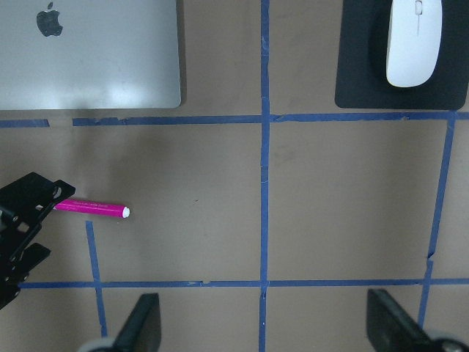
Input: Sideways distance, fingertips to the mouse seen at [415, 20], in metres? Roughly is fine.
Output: Right: 0.19 m.
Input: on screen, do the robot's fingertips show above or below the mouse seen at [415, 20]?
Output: Below.
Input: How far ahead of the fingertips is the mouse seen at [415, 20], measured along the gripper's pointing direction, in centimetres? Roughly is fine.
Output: About 24 cm.
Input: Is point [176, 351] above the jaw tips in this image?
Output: No.
